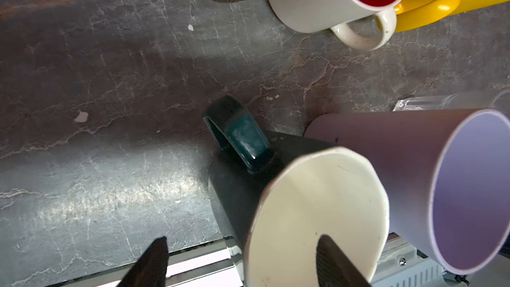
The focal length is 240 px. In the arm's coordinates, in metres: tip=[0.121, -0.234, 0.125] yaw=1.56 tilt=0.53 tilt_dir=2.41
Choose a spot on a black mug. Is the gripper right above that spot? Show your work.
Black mug: at (270, 163)
Where the gripper would land: (188, 166)
Offset right in the picture ≈ 0.023 m
Offset up in the picture ≈ 0.025 m
Picture right, in the arm's axes = (cos(yaw), sin(yaw)) = (cos(1.56), sin(1.56)) = (0.011, 1.000)
Picture up, in the arm's axes = (-sin(yaw), cos(yaw)) = (-1.000, 0.011)
Move = offset right × picture right + offset up × picture up = 0.023 × (0.011, 1.000) + 0.025 × (-1.000, 0.011) = (-0.025, 0.023) m
Target = tip + move = (0.121, -0.234) + (-0.025, 0.023) = (0.096, -0.211) m
Distance to move = √((-0.025)² + 0.023²) = 0.034 m
Lined up (within 0.02 m)? 0.034 ≥ 0.02, so no
